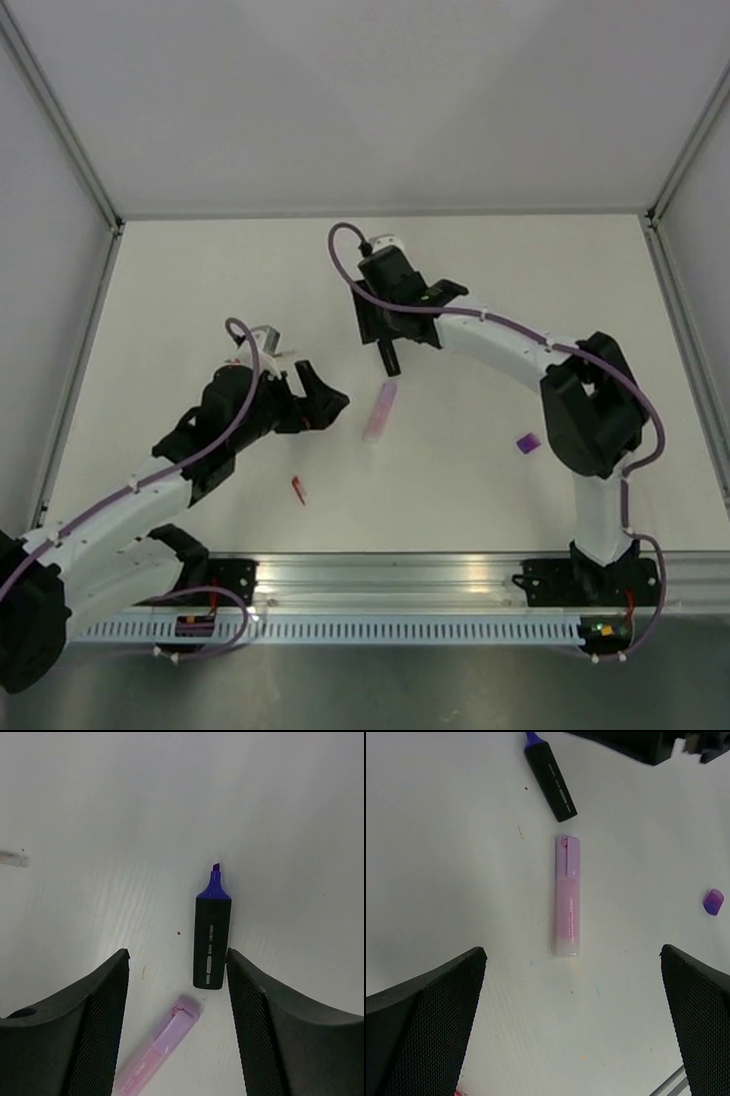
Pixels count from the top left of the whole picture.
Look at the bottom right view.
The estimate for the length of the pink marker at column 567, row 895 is 11.4 cm.
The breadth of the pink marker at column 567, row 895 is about 2.3 cm.
